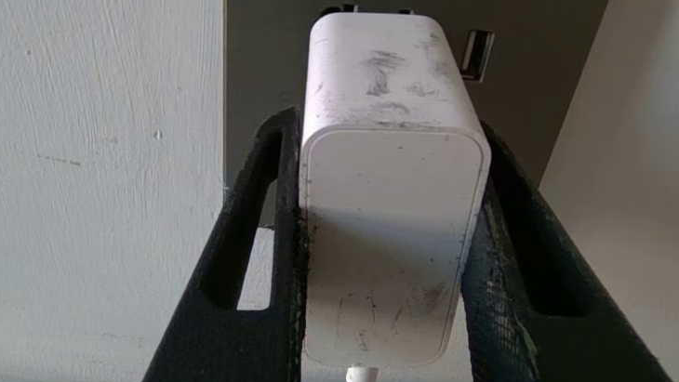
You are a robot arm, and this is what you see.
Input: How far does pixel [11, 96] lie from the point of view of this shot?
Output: 16.3 cm
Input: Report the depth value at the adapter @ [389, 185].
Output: 9.4 cm
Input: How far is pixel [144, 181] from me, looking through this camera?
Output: 17.9 cm
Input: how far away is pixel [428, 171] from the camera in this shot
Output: 9.2 cm
